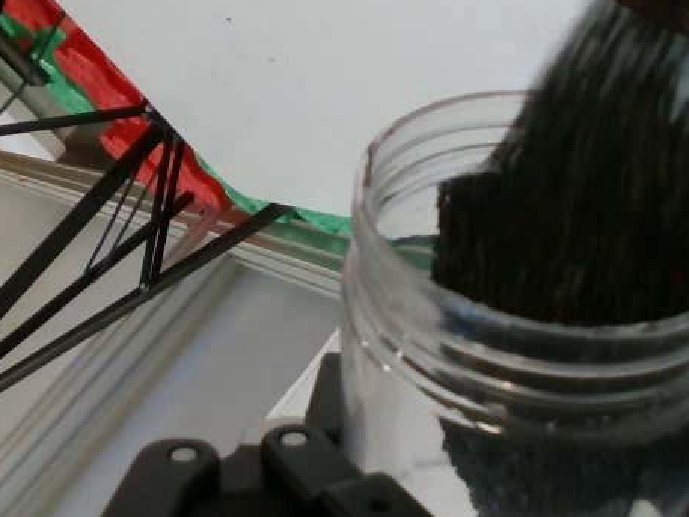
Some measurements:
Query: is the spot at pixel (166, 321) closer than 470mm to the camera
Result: no
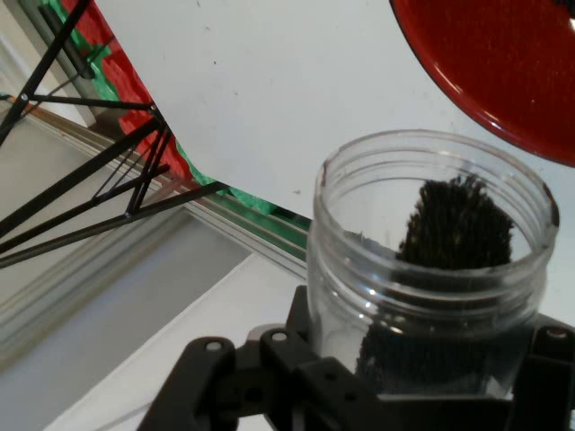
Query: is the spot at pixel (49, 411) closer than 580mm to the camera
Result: no
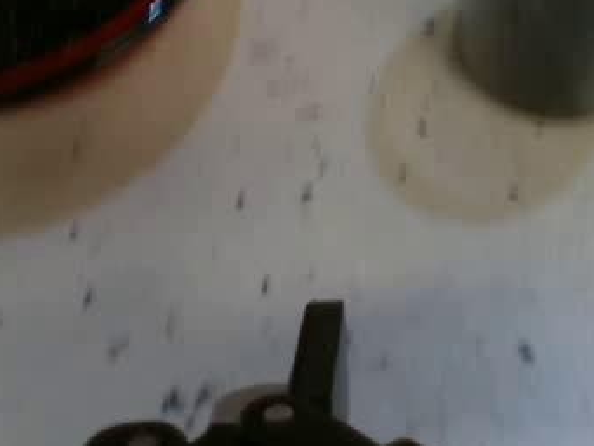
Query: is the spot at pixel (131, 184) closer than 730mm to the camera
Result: yes
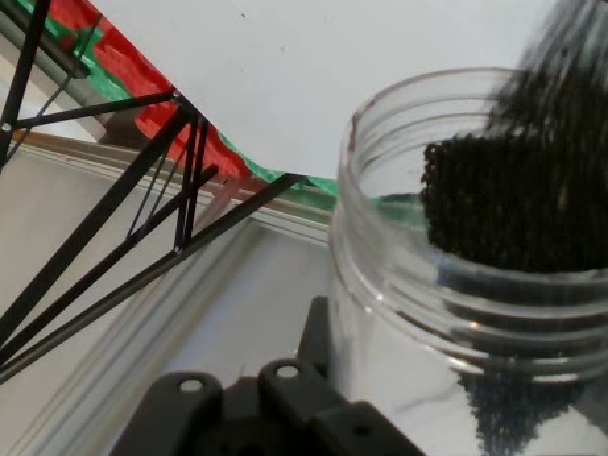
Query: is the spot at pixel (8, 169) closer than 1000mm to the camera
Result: no
